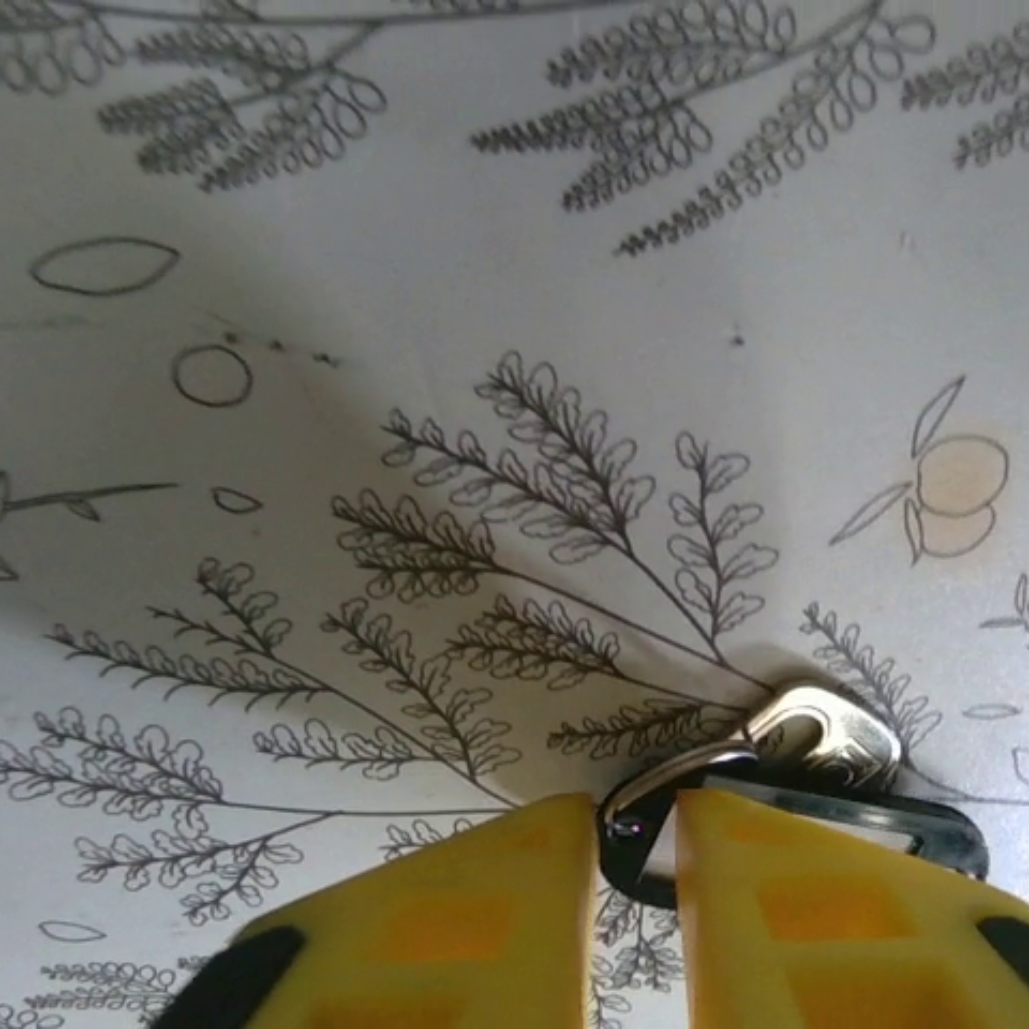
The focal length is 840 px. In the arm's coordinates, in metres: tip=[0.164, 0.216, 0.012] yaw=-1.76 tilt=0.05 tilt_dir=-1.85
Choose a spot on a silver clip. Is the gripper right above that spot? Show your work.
Silver clip: pixel (826, 740)
Going straight down, the gripper lands at: (636, 815)
Offset right in the picture: about 0.022 m
Offset up in the picture: about 0.008 m
Picture right, in the arm's axes = (cos(yaw), sin(yaw)) = (cos(-1.76), sin(-1.76)) = (-0.188, -0.982)
Picture up, in the arm's axes = (-sin(yaw), cos(yaw)) = (0.982, -0.188)
Move = offset right * picture right + offset up * picture up = 0.022 * (-0.188, -0.982) + 0.008 * (0.982, -0.188) = (0.004, -0.023) m
Goal = tip + move = (0.164, 0.216) + (0.004, -0.023) = (0.168, 0.193) m
Length of the move = sqrt(0.004^2 + (-0.023)^2) = 0.023 m
Lined up (within 0.02 m)? 0.023 >= 0.02, so no
